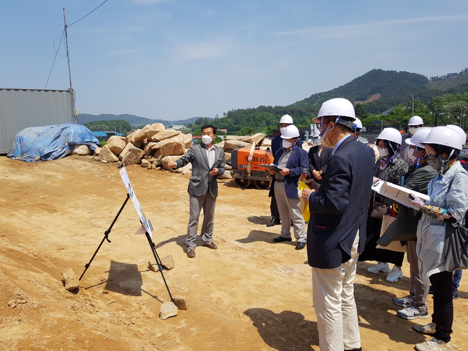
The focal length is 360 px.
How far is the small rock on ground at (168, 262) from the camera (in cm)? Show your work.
Opposite edges: (165, 256), (170, 269)
Real span: about 21.1 cm
Apparent span = sqrt((170 - 165)^2 + (269 - 256)^2) = 14 px
Distance from the camera = focal length * real span / apparent span = 360 * 21.1 / 14 = 542.6 cm
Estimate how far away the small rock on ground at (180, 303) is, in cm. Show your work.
Opposite edges: (173, 302), (187, 302)
Real span: about 16.8 cm
Apparent span = 187 - 173 = 14 px
Distance from the camera = focal length * real span / apparent span = 360 * 16.8 / 14 = 432.0 cm
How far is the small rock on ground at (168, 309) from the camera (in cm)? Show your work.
Opposite edges: (160, 310), (178, 310)
Real span: about 20.6 cm
Apparent span = 178 - 160 = 18 px
Distance from the camera = focal length * real span / apparent span = 360 * 20.6 / 18 = 412.0 cm
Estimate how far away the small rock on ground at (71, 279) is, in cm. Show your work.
Opposite edges: (68, 268), (73, 290)
Real span: about 28.5 cm
Apparent span = sqrt((73 - 68)^2 + (290 - 268)^2) = 23 px
Distance from the camera = focal length * real span / apparent span = 360 * 28.5 / 23 = 446.1 cm
